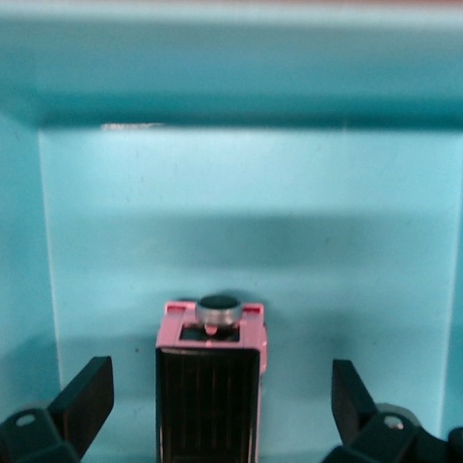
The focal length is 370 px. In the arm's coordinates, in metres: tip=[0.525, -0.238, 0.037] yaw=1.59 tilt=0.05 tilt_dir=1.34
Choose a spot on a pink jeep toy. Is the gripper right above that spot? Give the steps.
Pink jeep toy: pixel (211, 381)
Spot straight below the gripper: (225, 368)
Error right in the picture ≈ -0.006 m
Error up in the picture ≈ 0.000 m
Picture right, in the arm's axes = (cos(yaw), sin(yaw)) = (cos(1.59), sin(1.59)) = (-0.019, 1.000)
Picture up, in the arm's axes = (-sin(yaw), cos(yaw)) = (-1.000, -0.019)
Move = error right * picture right + error up * picture up = -0.006 * (-0.019, 1.000) + 0.000 * (-1.000, -0.019) = (0.000, -0.006) m
Goal = tip + move = (0.525, -0.238) + (0.000, -0.006) = (0.525, -0.244) m
Distance to move = sqrt(0.000^2 + (-0.006)^2) = 0.006 m
Lined up (within 0.02 m)? 0.006 < 0.02, so yes
